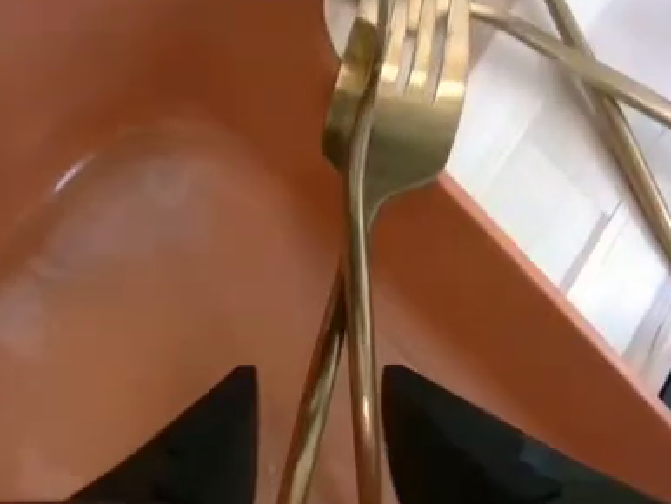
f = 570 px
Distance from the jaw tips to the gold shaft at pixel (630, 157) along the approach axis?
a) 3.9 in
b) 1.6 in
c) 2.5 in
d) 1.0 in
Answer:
a) 3.9 in
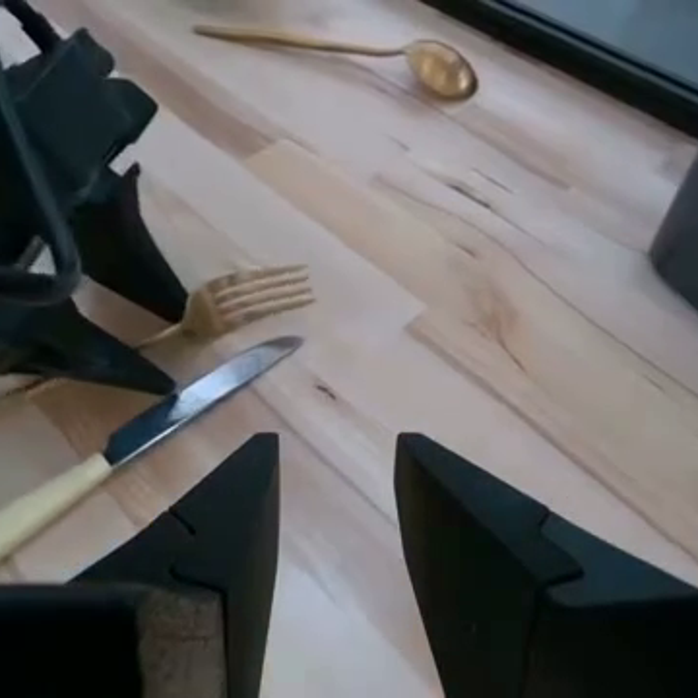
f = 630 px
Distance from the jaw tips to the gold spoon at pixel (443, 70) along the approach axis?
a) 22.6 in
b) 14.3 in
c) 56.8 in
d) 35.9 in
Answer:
b) 14.3 in
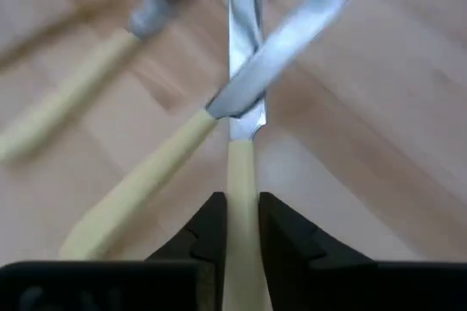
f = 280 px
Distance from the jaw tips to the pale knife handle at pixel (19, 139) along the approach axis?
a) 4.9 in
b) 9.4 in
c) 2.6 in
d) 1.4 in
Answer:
c) 2.6 in
